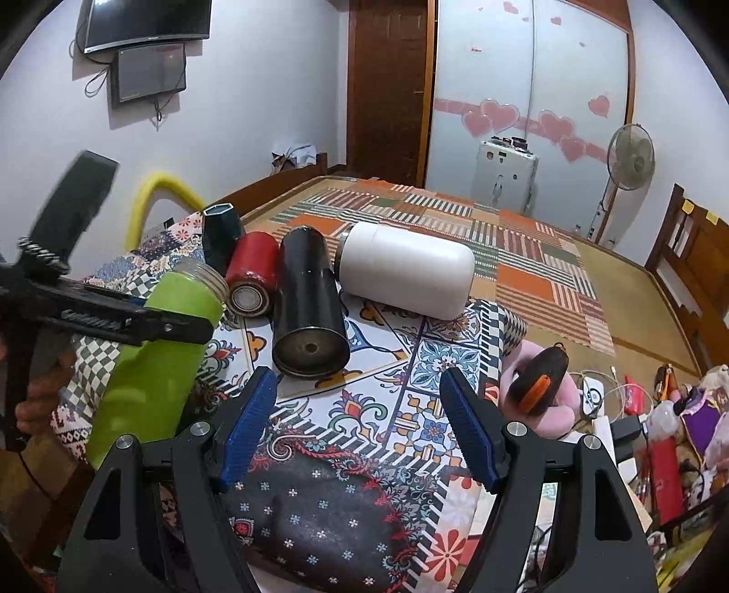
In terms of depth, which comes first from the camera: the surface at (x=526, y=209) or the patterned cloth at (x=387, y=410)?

the patterned cloth at (x=387, y=410)

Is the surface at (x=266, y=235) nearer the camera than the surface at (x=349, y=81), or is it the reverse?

the surface at (x=266, y=235)

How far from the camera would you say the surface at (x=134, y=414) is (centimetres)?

13 centimetres

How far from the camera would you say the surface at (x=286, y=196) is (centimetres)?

112 centimetres

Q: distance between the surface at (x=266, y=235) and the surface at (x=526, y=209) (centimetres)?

190 centimetres

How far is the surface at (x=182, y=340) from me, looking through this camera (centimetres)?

15 centimetres

